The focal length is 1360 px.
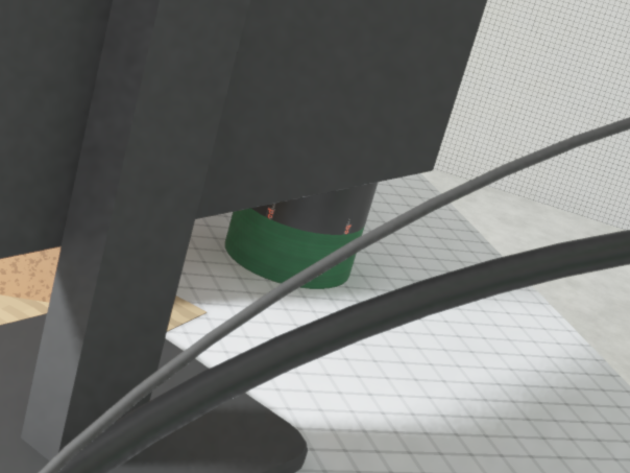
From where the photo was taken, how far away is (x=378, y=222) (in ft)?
3.387

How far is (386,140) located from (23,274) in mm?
218

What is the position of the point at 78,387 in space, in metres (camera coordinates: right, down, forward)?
(-0.105, 0.067, 0.604)

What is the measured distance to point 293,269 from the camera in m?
0.883

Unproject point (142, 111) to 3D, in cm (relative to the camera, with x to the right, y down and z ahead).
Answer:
(-7.0, -5.1, 55.5)

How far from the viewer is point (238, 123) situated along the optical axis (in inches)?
25.75

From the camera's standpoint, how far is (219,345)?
0.788m

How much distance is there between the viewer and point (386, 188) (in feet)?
3.633

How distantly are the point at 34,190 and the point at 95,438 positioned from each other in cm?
17.8

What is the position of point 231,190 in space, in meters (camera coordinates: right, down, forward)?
(-0.042, -0.023, 0.674)

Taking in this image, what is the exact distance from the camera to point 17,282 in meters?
0.769

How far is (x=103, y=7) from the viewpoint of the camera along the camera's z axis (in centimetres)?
55.0

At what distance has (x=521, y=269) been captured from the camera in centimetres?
48.1

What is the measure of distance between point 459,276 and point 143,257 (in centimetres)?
17.6

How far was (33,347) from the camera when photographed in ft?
2.321
